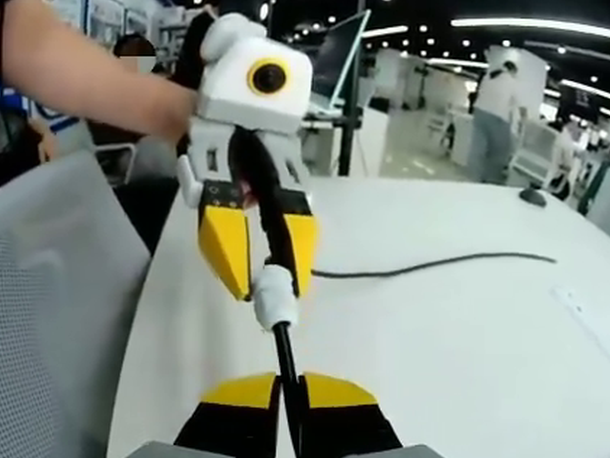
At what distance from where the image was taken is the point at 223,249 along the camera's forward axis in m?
0.149

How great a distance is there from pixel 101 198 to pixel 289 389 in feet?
1.046

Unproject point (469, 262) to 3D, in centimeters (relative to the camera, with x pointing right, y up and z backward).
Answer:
(25.7, -5.2, -42.8)

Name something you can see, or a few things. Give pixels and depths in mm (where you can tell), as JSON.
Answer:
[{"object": "cable", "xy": [285, 350]}, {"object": "gland", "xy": [273, 294], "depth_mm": 139}]

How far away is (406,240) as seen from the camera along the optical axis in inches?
18.41

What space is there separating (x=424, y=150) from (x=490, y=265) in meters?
4.575

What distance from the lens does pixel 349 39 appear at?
23.90 inches

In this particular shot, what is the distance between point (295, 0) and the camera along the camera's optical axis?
4.276 metres

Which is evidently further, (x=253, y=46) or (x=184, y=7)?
(x=184, y=7)

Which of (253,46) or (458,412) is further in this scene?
(458,412)

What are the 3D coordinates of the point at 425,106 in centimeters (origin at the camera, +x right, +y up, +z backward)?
(230.0, 227.0, -510.0)

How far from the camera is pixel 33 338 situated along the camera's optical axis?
0.517 feet

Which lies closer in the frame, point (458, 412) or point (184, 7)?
point (458, 412)

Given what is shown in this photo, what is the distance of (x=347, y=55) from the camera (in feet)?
1.930

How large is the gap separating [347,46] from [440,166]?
12.327 feet

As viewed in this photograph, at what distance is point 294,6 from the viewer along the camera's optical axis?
437.5 cm

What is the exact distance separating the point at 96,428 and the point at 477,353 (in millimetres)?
370

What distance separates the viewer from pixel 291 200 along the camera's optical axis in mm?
188
